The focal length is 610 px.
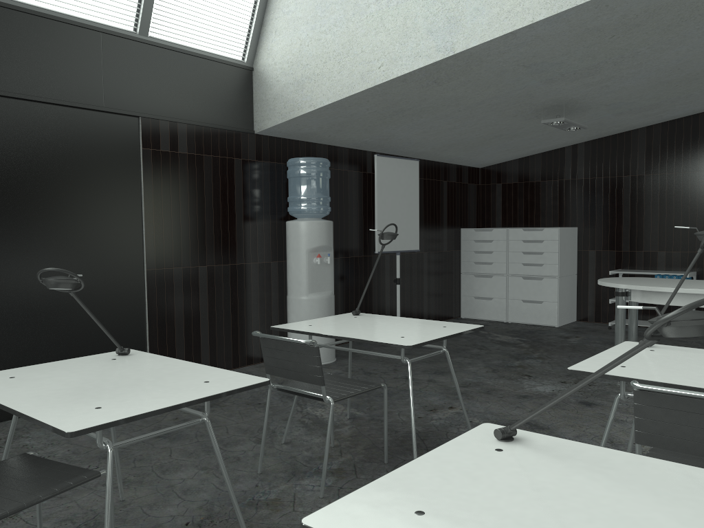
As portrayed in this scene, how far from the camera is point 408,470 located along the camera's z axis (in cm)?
129

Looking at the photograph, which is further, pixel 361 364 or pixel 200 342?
pixel 361 364

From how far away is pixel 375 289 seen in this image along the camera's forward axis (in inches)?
258

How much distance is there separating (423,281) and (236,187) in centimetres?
298

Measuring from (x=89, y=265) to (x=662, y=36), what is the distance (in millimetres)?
4176

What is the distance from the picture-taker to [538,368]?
5.03 m

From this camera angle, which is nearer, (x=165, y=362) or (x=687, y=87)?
(x=165, y=362)

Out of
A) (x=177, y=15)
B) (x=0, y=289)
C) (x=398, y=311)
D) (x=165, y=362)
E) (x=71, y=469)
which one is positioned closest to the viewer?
(x=71, y=469)

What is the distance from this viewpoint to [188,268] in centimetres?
471

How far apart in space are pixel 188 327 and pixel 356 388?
225 cm

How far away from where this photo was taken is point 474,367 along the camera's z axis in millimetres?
5104

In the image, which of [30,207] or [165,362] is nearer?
[165,362]

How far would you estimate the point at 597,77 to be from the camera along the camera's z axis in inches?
191

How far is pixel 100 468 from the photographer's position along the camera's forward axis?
301cm

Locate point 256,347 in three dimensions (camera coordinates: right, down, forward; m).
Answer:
(-0.83, 0.72, 5.28)

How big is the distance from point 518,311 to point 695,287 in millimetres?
3219

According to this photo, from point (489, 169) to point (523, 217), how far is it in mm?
815

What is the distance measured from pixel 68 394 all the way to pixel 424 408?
2507mm

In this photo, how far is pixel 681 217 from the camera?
22.2 feet

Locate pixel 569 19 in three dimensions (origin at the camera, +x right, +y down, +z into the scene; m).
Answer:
(1.30, -1.47, 3.65)

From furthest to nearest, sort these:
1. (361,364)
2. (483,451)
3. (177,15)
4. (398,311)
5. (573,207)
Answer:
1. (573,207)
2. (398,311)
3. (361,364)
4. (177,15)
5. (483,451)

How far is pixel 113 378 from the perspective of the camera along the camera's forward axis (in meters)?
2.12

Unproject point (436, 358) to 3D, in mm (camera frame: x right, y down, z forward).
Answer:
(762, 848, 5469)
